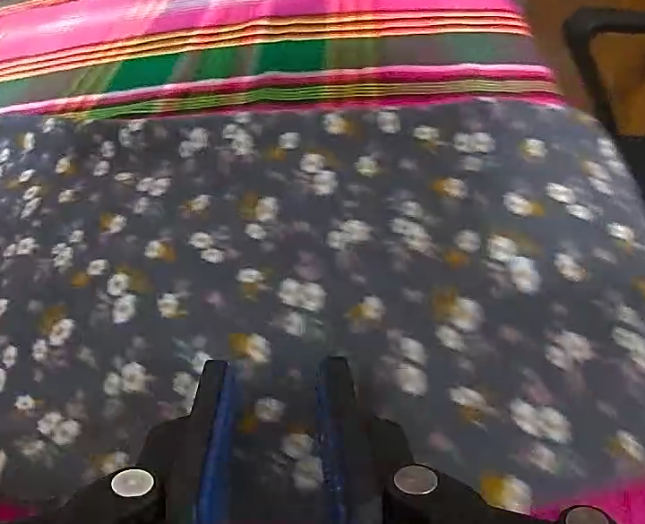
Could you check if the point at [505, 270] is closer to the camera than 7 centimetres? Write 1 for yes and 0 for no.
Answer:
0
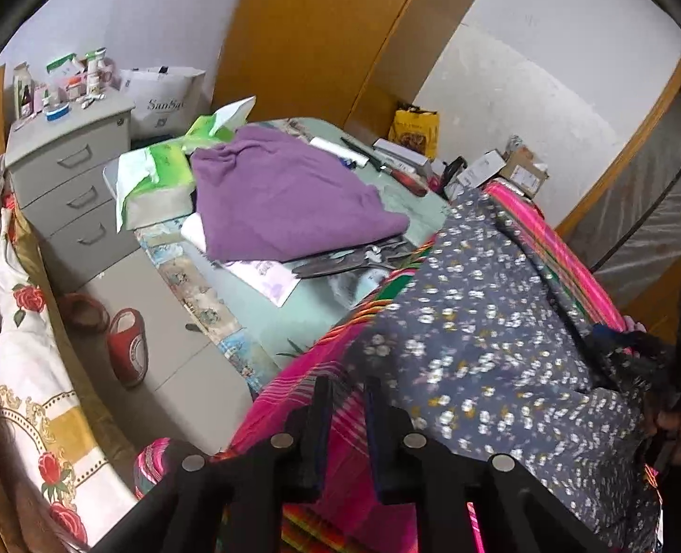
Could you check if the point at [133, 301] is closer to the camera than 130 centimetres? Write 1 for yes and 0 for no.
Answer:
1
